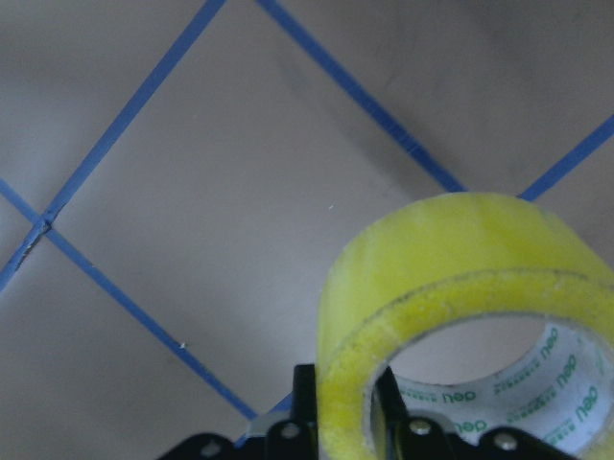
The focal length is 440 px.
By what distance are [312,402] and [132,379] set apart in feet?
0.961

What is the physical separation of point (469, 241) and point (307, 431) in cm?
6.7

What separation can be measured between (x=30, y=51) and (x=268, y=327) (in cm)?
26.1

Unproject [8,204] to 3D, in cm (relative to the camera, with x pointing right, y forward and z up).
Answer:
(-23.6, 34.2, 1.7)

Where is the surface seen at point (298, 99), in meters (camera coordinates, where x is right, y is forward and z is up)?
(-0.009, 0.296, 0.085)

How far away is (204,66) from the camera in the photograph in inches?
11.74

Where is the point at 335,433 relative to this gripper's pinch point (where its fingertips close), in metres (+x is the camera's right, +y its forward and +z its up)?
(-0.004, -0.020, -0.005)

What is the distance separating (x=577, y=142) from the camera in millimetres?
283

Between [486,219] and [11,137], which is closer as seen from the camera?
[486,219]

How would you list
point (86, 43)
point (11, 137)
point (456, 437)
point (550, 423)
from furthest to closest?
point (11, 137) > point (86, 43) > point (550, 423) > point (456, 437)

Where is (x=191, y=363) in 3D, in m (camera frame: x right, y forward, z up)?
(-0.098, 0.357, -0.110)

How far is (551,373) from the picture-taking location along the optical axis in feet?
0.566

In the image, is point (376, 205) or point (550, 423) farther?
point (376, 205)

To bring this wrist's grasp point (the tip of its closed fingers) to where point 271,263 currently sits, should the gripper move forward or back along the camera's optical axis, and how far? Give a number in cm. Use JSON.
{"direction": "forward", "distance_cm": 16.8}

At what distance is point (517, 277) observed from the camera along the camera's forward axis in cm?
11.3

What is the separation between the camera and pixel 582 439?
14.8 cm

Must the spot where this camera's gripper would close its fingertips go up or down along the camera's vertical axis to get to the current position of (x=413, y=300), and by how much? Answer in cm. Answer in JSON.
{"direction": "up", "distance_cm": 4.1}

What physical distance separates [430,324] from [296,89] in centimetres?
21.6

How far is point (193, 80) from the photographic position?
30.1cm

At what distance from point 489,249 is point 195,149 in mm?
241

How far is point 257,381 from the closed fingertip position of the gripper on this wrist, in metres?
0.213

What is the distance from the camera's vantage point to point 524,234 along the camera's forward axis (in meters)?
0.127

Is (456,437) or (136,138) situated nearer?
(456,437)

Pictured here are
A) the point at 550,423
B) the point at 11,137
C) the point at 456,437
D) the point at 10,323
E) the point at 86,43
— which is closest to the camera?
the point at 456,437

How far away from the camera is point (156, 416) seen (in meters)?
0.376

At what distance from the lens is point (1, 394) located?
15.39 inches

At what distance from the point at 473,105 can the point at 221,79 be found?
0.548 ft
